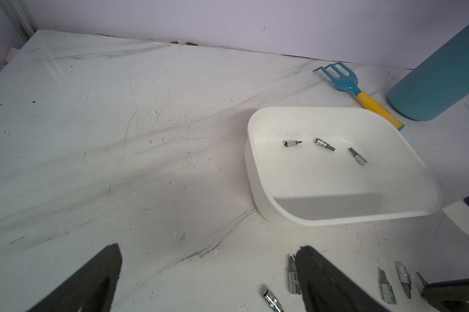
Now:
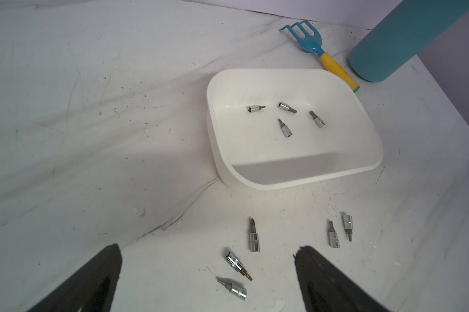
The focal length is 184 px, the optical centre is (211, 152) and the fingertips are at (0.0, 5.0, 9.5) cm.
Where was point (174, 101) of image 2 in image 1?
[213, 133]
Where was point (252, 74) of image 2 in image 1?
[290, 111]
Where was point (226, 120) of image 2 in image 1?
[263, 153]
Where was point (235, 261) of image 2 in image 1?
[274, 301]
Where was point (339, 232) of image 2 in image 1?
[394, 286]
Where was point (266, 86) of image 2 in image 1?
[302, 123]
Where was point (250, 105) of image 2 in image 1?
[286, 140]
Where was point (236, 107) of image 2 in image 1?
[272, 141]
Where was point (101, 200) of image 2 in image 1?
[146, 220]
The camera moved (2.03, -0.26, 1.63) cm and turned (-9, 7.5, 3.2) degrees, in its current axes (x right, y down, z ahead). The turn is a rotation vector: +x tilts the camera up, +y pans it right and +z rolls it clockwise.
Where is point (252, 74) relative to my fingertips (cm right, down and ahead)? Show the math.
Same point in image 1: (290, 111)
Lens distortion: small
Without the rotation = (290, 111) rotated by (9, -7.5, -3.2) degrees = (263, 78)
Parallax in x = 263 - 252 = 11 px
Pixels from centre = 263 - 211 = 52 px
Depth = (focal length * move right - pixels from centre * move ahead) / parallax = (184 * 2.03 - 52 * 1.63) / 11 = (373.52 - 84.76) / 11 = 288.76 / 11 = 26.3 cm
Right of the camera ≈ 5.9 cm
Down from the camera ≈ -10.4 cm
From the fingertips = (right, down, depth) - fingertips = (5.9, -10.4, 26.3) - (0.0, 5.0, 9.5) = (5.9, -15.4, 16.8) cm
Between the fingers? no
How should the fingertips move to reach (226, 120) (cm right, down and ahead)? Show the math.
Same point in image 1: (263, 153)
Lens distortion: small, but non-square pixels can throw off triangulation
Estimated depth ≈ 29.7 cm
Right of the camera ≈ 2.5 cm
Down from the camera ≈ -4.7 cm
From the fingertips = (right, down, depth) - fingertips = (2.5, -4.7, 29.7) - (0.0, 5.0, 9.5) = (2.5, -9.7, 20.2) cm
Between the fingers? no
